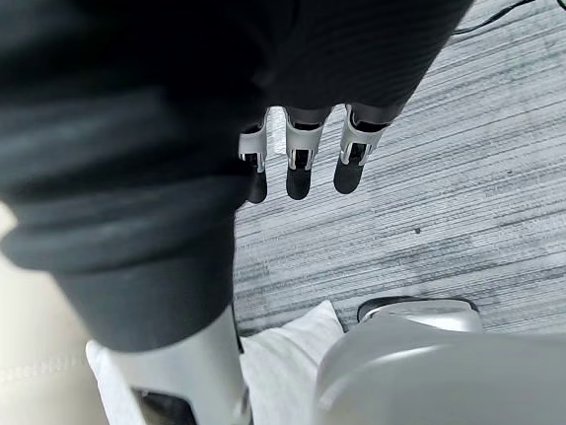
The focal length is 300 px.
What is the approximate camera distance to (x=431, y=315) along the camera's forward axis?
1.628ft

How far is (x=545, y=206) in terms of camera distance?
0.480m

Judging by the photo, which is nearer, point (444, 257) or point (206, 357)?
point (206, 357)

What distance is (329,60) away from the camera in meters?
0.072

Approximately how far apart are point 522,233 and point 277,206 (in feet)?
1.362

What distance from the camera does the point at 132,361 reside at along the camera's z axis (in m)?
0.070

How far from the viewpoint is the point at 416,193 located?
53.6 centimetres

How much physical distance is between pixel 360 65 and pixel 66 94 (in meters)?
0.064

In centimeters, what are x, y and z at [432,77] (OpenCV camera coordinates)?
(27.7, -25.1, 56.6)

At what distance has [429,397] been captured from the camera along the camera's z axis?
128 millimetres

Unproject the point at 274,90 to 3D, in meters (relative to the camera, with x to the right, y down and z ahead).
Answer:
(-0.002, -0.030, 0.075)

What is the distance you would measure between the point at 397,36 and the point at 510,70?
2.056 feet

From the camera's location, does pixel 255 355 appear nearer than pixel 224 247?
No

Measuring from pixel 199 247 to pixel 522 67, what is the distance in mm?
681

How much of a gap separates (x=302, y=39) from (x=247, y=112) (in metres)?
0.019

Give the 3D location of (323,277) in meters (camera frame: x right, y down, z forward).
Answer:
(0.076, 0.122, 0.554)

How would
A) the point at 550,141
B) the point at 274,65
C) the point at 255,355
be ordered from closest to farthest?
the point at 274,65 < the point at 255,355 < the point at 550,141

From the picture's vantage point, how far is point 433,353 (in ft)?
0.450

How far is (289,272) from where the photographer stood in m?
0.573

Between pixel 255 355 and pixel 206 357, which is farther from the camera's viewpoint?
pixel 255 355

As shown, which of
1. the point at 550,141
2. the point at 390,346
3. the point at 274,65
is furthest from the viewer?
the point at 550,141

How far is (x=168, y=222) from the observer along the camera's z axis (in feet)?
0.197

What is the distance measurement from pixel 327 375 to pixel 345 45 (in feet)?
0.462
